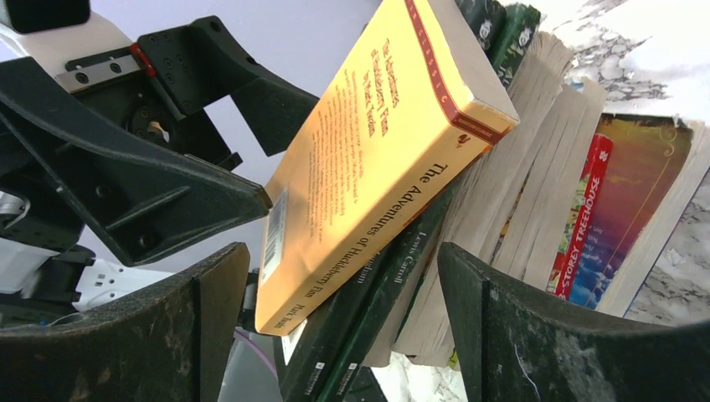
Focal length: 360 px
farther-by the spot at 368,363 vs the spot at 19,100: 3 in
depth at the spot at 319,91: 30 in
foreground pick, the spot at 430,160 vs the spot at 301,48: the spot at 430,160
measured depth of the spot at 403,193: 5 in
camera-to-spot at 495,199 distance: 8 in
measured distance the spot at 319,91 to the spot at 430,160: 27 in
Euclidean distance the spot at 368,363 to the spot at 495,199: 5 in
